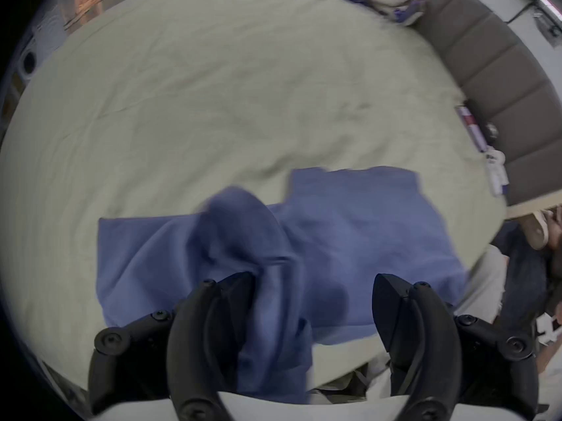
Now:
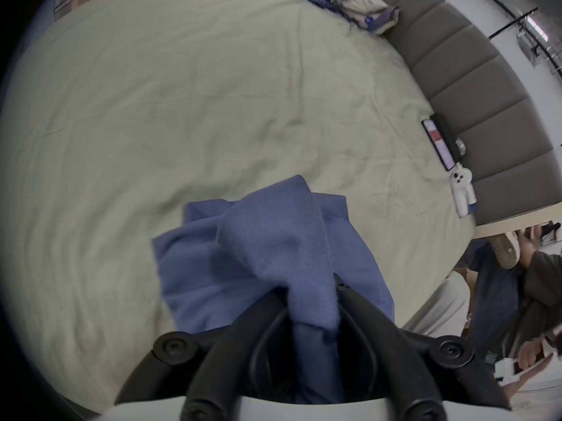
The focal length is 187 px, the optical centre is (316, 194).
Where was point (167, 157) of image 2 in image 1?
[263, 130]
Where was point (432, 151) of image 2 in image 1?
[467, 134]
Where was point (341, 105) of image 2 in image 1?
[393, 93]
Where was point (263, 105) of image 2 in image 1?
[335, 91]
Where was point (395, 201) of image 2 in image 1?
[444, 175]
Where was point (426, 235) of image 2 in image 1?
[468, 208]
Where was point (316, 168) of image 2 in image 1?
[385, 144]
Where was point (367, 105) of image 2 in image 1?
[412, 92]
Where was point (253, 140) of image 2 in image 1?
[335, 119]
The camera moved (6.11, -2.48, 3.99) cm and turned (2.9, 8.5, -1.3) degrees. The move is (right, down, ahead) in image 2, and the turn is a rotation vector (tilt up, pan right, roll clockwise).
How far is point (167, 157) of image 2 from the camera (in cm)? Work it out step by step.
Same point in image 1: (263, 130)
Lens distortion: too large to triangulate
Depth by eye ≈ 14.2 cm
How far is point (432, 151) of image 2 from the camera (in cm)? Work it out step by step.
Same point in image 1: (467, 134)
Lens distortion: too large to triangulate
Depth by eye ≈ 41.4 cm
